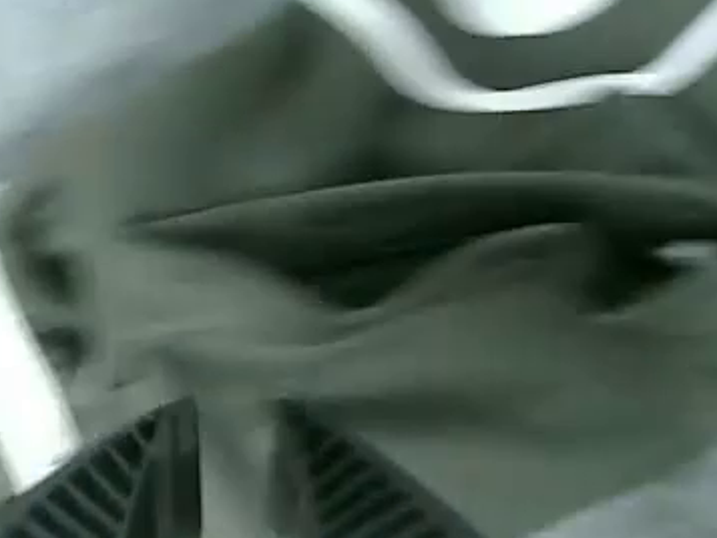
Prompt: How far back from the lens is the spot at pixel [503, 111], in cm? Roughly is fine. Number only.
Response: 17

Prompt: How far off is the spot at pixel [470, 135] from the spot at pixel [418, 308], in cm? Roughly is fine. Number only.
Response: 3

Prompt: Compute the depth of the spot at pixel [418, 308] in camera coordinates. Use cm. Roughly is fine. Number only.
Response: 16

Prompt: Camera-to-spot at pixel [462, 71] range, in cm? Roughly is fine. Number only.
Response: 17

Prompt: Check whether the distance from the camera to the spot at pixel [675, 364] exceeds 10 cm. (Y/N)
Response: Y

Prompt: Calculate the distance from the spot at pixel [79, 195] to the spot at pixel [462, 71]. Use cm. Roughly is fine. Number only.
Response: 7

